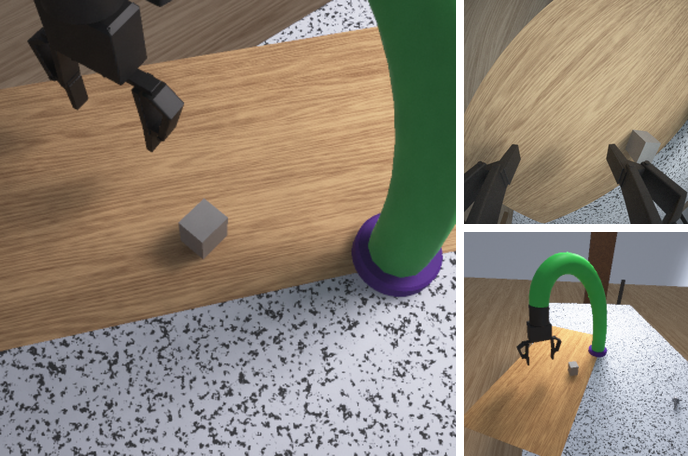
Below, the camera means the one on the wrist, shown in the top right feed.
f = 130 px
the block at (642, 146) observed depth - 16.9 cm
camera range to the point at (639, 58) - 17.1 cm
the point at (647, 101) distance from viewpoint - 19.2 cm
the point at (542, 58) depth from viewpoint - 16.0 cm
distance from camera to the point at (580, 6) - 14.2 cm
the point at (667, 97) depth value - 19.4 cm
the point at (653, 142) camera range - 16.6 cm
